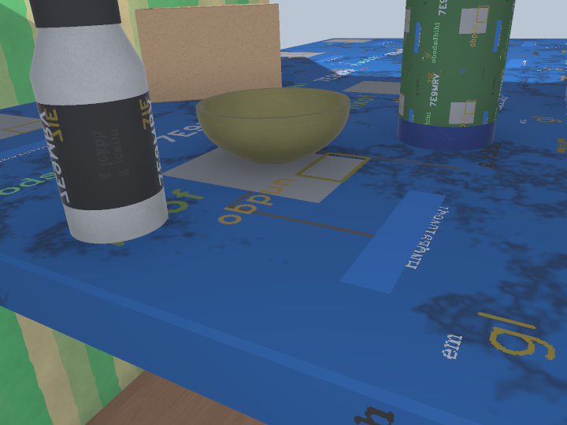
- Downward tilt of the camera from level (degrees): 25
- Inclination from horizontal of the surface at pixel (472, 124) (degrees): 89
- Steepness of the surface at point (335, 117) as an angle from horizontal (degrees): 85
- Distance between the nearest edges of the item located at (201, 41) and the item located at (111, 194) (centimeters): 25.5
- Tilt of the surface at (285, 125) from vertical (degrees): 4
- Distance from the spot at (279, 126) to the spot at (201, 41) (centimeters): 24.7
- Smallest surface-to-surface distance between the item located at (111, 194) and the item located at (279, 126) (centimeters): 4.8
